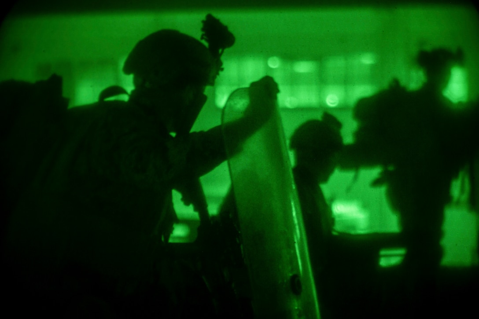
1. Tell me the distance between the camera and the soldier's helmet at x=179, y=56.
approx. 1.50 metres
